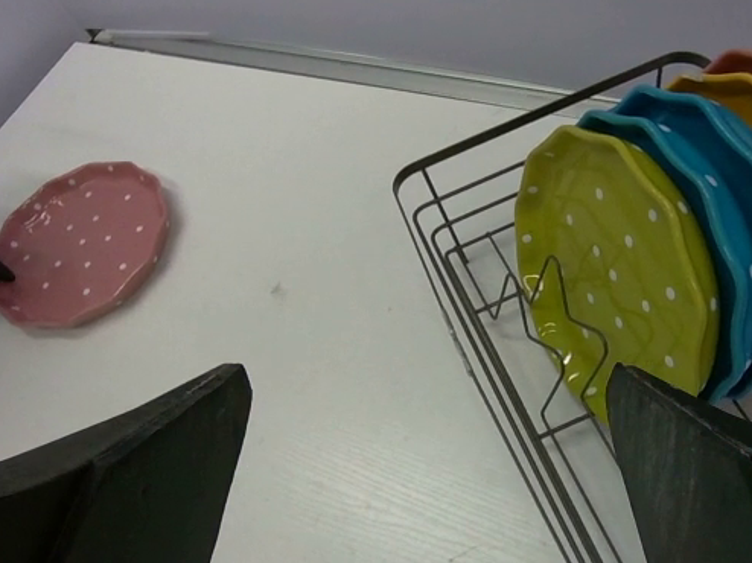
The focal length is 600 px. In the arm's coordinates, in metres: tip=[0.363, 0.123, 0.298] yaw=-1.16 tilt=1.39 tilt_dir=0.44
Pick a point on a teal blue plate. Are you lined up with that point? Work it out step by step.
Teal blue plate: pixel (719, 134)
Spot straight below the gripper: (508, 544)
Gap right in the image: about 0.130 m
Gap up in the image: about 0.166 m
Image right, in the arm's axes = (cos(yaw), sin(yaw)) = (cos(-1.16), sin(-1.16)) = (0.399, -0.917)
Image up, in the arm's axes = (-sin(yaw), cos(yaw)) = (0.917, 0.399)
Move = gap right * image right + gap up * image up = 0.130 * (0.399, -0.917) + 0.166 * (0.917, 0.399) = (0.204, -0.053) m
Target = tip + move = (0.363, 0.123) + (0.204, -0.053) = (0.567, 0.070) m
Distance to move = sqrt(0.204^2 + (-0.053)^2) = 0.211 m
Lined up (within 0.02 m)? 0.211 >= 0.02, so no
